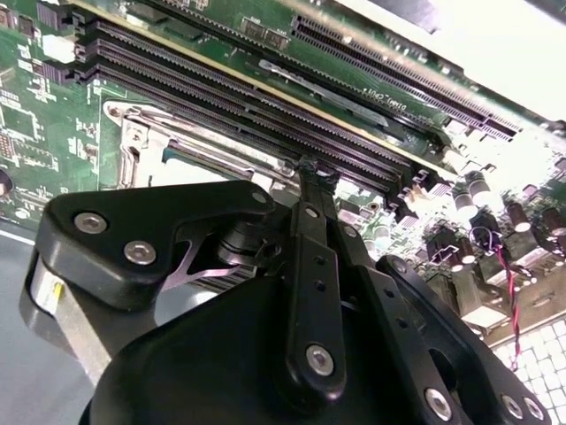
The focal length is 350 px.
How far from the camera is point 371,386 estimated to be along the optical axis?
0.071 m

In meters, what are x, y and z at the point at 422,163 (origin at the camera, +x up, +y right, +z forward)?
(0.017, 0.051, 0.126)

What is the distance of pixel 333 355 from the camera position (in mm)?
64

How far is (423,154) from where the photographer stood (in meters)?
0.124

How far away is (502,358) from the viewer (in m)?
0.170

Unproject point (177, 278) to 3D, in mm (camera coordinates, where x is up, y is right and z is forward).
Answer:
(-18, -28, 94)

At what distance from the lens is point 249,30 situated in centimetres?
12.1

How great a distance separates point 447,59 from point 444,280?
0.166 metres

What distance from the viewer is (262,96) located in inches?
5.34

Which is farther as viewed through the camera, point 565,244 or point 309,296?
point 565,244

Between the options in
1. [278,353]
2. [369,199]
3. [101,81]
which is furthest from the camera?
[369,199]

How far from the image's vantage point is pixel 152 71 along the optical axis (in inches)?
5.26

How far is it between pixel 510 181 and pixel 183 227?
139 millimetres

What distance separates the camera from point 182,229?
0.088 meters

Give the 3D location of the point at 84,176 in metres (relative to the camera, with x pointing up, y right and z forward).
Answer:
(0.018, -0.104, 0.184)

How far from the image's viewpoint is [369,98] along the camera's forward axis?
0.433 feet

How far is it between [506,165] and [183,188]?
0.131 metres

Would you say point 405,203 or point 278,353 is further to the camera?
point 405,203

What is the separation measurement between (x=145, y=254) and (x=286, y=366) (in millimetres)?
36

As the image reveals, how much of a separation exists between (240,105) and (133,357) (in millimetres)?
106

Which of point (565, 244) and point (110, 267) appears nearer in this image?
point (110, 267)

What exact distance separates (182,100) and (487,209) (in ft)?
0.472

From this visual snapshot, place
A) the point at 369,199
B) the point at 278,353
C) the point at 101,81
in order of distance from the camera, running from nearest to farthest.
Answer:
the point at 278,353 → the point at 101,81 → the point at 369,199
